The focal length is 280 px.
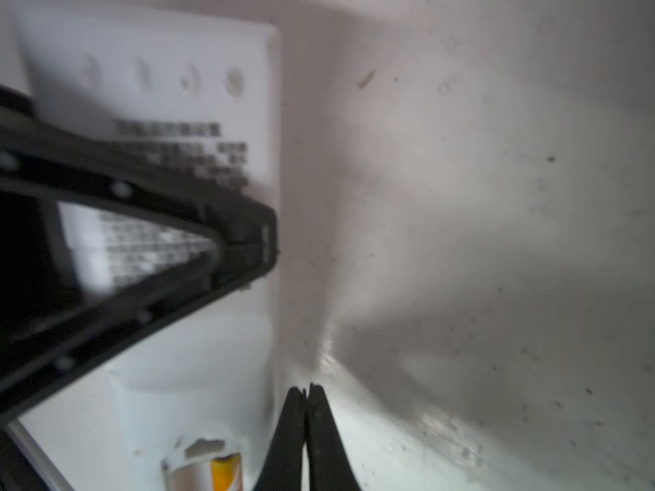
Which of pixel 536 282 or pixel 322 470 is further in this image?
pixel 536 282

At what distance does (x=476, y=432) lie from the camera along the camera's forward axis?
10.7cm

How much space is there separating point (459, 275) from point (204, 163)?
0.090 m

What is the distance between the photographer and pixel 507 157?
9.6 cm

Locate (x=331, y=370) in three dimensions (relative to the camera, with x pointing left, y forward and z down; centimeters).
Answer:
(-0.1, 12.0, 5.0)

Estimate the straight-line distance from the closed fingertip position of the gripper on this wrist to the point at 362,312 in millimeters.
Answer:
38

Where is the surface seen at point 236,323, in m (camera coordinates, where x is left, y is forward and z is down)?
(0.025, 0.074, 0.020)

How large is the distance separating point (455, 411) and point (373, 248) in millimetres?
64

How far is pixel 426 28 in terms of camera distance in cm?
9.8

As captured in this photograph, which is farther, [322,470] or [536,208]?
[536,208]

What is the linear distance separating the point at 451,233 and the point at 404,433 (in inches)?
3.00

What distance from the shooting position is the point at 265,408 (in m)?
0.088

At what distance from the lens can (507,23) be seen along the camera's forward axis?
9.3 cm

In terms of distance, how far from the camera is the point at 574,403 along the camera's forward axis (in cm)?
9.8

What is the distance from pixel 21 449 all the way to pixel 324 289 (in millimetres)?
270

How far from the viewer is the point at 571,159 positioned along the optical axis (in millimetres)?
92

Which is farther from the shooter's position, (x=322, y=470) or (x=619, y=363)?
(x=619, y=363)

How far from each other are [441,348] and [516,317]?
0.027m

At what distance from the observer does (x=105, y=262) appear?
56mm

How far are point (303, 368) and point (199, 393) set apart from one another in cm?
5.5

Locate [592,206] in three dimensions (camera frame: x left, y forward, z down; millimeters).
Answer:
(-81, 91, -11)

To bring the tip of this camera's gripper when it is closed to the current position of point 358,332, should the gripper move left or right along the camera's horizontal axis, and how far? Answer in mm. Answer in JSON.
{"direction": "right", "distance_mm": 21}

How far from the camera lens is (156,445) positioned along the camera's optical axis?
79mm

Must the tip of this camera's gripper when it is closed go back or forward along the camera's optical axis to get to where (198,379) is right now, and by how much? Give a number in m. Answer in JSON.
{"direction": "back", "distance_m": 0.020}

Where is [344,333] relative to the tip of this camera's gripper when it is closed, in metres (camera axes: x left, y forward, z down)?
(-0.016, 0.023, -0.015)
